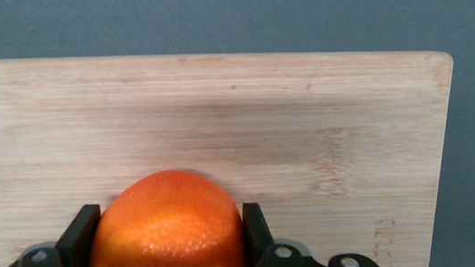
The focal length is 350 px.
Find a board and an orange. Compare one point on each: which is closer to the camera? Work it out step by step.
Board: pixel (329, 139), depth ≈ 17.0 cm
Orange: pixel (168, 252), depth ≈ 12.2 cm
Depths: 12.2 < 17.0
Closer: orange
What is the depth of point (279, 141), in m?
0.170
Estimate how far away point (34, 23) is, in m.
0.172
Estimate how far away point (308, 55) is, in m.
0.164
